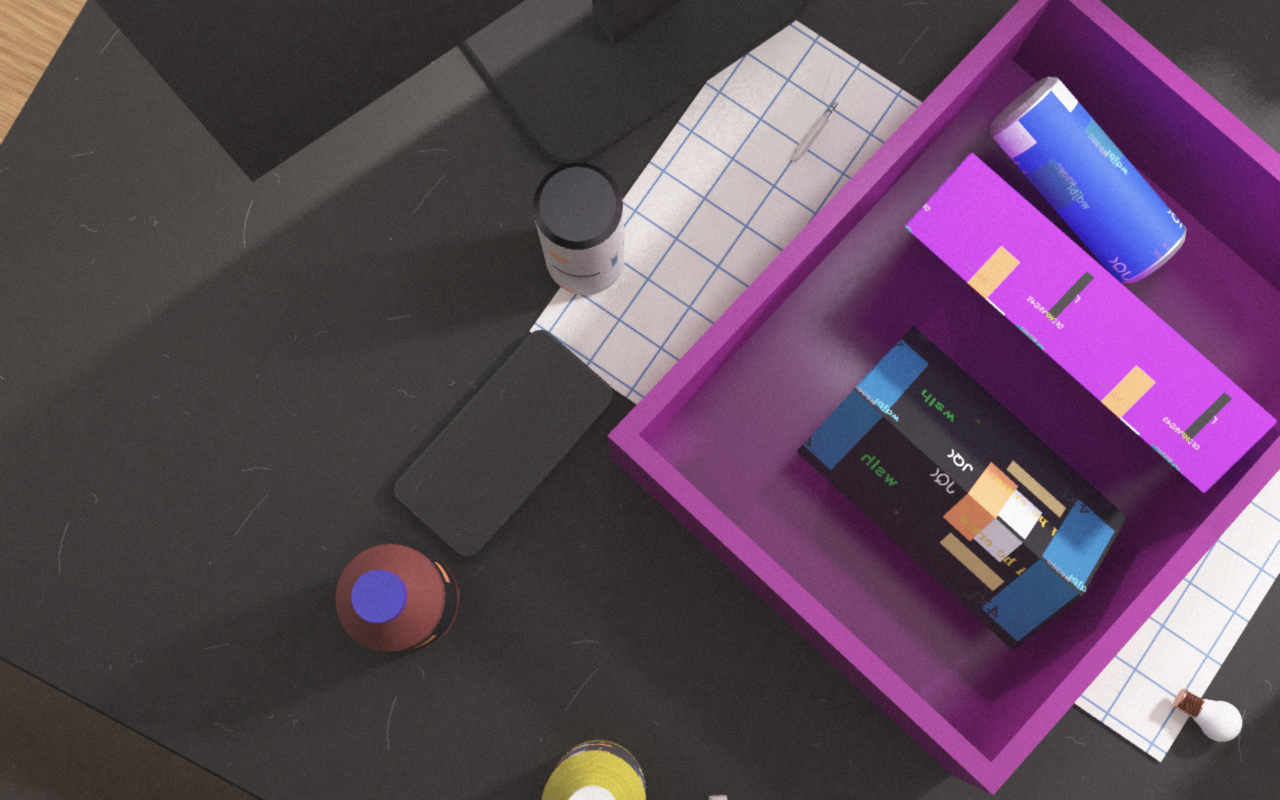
<question>How far is it from the box near (x=1090, y=323) over to the bottle near (x=396, y=598) in inches? Number only.</question>
<answer>16.7</answer>
<question>Please tell me the depth of the bulb near (x=1210, y=715) as seen from the camera. Give it in inches. Number only.</question>
<answer>38.7</answer>
<question>What's the depth of the box near (x=1090, y=323) in this frame in inches? Number only.</question>
<answer>34.7</answer>
<question>Work out how far the bottle near (x=396, y=598) is from the camera's viewpoint. Give it in inches. Number only.</question>
<answer>35.0</answer>
<question>Tell me the distance from the viewpoint to the spot at (x=615, y=306). Give it in inches. Number only.</question>
<answer>41.1</answer>
<question>From this vantage point, how far off is the spot at (x=535, y=94) in inches? Number only.</question>
<answer>41.5</answer>
<question>how far away is the spot at (x=1201, y=321) from the camera in this shot
Give it in inches. Number only.</question>
<answer>41.0</answer>
